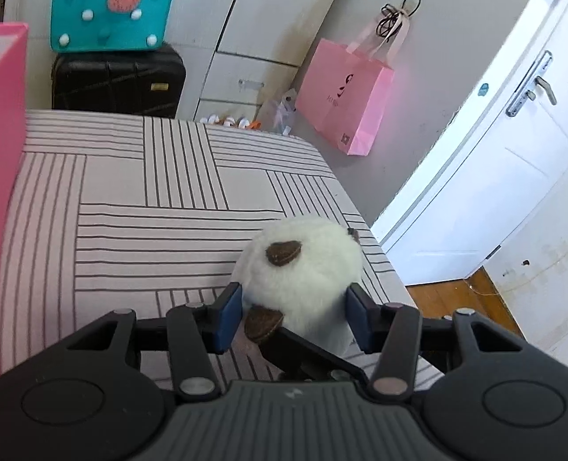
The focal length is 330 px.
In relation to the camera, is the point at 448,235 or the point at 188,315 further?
the point at 448,235

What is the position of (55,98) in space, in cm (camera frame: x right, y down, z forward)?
(-55.5, -30.8, 60.5)

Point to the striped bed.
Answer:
(149, 189)

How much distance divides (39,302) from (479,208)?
118.7 cm

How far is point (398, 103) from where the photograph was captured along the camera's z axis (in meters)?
0.77

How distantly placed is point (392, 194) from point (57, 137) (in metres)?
0.76

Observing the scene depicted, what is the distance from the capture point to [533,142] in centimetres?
79.8

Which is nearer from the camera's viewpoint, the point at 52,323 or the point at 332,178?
the point at 52,323

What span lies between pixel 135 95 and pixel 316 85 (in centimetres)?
52.9

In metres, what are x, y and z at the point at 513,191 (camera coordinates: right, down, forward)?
(0.844, -0.134, 0.993)

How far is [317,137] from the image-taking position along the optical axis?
1044mm

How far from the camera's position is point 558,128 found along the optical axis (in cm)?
78.6

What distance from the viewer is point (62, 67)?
1.848 ft

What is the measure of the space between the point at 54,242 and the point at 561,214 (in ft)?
5.55

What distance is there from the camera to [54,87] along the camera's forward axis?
0.59m

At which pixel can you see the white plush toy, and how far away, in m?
(304,269), 0.148 m

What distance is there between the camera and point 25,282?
158 mm

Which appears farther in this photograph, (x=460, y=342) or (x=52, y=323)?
(x=52, y=323)

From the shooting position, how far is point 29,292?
0.512 ft
